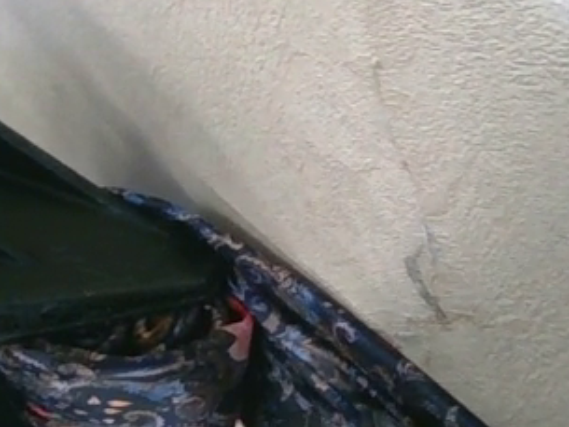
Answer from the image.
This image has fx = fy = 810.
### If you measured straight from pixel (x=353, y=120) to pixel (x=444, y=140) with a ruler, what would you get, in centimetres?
About 1.9 centimetres, straight-line.

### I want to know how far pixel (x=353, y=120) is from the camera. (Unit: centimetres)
I'd estimate 12.5 centimetres.

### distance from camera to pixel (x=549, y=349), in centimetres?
It's 10.9 centimetres away.

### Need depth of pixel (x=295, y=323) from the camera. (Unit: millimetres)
Its depth is about 157 millimetres.

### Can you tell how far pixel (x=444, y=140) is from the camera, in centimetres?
11.1 centimetres or so.

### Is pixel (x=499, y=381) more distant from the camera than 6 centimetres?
Yes

